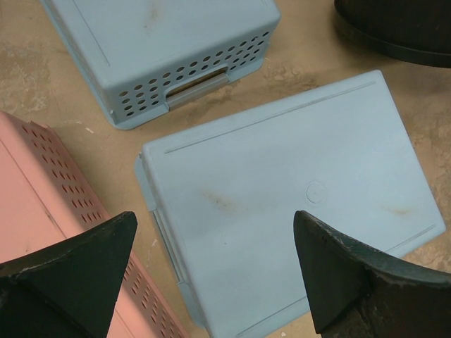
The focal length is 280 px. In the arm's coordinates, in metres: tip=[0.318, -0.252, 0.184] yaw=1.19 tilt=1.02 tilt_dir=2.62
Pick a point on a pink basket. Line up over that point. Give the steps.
Pink basket: at (46, 190)
Spot straight below the gripper: (195, 218)
Offset right in the image ≈ -0.112 m
Offset up in the image ≈ 0.020 m
Image right, in the arm's axes = (cos(yaw), sin(yaw)) = (cos(1.19), sin(1.19)) = (0.372, 0.928)
Image up, in the arm's axes = (-sin(yaw), cos(yaw)) = (-0.928, 0.372)
Move = offset right * image right + offset up * image up = -0.112 * (0.372, 0.928) + 0.020 * (-0.928, 0.372) = (-0.060, -0.096) m
Target = tip + move = (0.318, -0.252) + (-0.060, -0.096) = (0.258, -0.348) m
Distance to move = sqrt((-0.060)^2 + (-0.096)^2) = 0.113 m
Lined up to begin with (within 0.02 m)? 0.113 >= 0.02, so no
